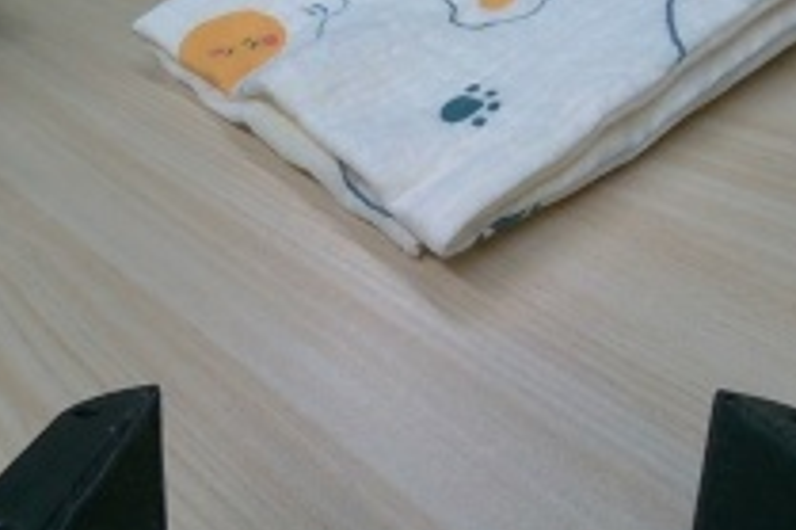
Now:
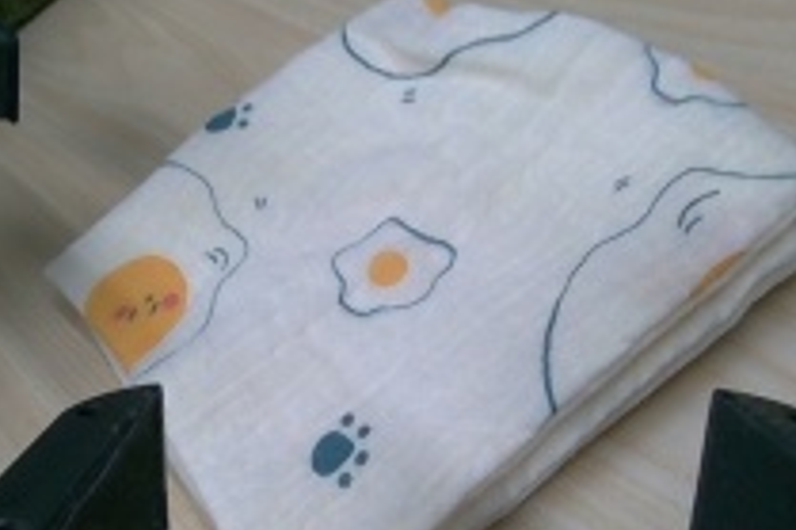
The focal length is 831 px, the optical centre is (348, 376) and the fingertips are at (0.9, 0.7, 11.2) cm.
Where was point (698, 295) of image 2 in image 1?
out of view
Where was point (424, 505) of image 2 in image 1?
[565, 124]
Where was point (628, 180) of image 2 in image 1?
out of view
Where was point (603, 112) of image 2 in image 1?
out of view
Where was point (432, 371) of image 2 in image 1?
[554, 46]
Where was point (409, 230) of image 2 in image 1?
out of view
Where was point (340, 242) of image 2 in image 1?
out of view
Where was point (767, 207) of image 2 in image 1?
out of view
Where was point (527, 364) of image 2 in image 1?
[651, 26]
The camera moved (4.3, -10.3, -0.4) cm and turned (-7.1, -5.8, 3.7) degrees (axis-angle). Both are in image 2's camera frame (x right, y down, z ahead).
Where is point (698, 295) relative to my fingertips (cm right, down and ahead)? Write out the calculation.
Same point in image 1: out of view, so can't triangulate
Depth ≈ 16.7 cm
Right of the camera = (x − centre x) × depth ÷ focal length = (698 − 348) × 16.7 ÷ 831 = 7.0 cm
Down from the camera = (y − centre y) × depth ÷ focal length = (295 − 376) × 16.7 ÷ 831 = -1.6 cm
Offset = (right, down, depth) − fingertips = (7.0, -1.6, 16.7) − (0.9, 0.7, 11.2) = (6.1, -2.3, 5.5) cm
Between the fingers? no
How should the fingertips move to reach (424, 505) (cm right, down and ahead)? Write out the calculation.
Same point in image 1: (565, 124)
Lens distortion: small
Corrected for the turn = (565, 124) rotated by (7.1, 5.8, -3.7) degrees = (649, -22)
Disparity in y = -22 − 505 = -527 px
Pixels from centre = -22 − 376 = -398 px
Depth = (focal length × move down − pixels from centre × move ahead) ÷ disparity = (831 × (-10.3) − (-398) × (-0.4)) ÷ (-527) = (-8559.3 − 159.2) ÷ (-527) = -8718.5 ÷ (-527) = 16.5 cm
Right of the camera = (x − centre x) × depth ÷ focal length = (424 − 348) × 16.5 ÷ 831 = 1.5 cm
Down from the camera = (y − centre y) × depth ÷ focal length = (505 − 376) × 16.5 ÷ 831 = 2.6 cm
Offset = (right, down, depth) − fingertips = (1.5, 2.6, 16.5) − (0.9, 0.7, 11.2) = (0.6, 1.9, 5.3) cm
Between the fingers? no
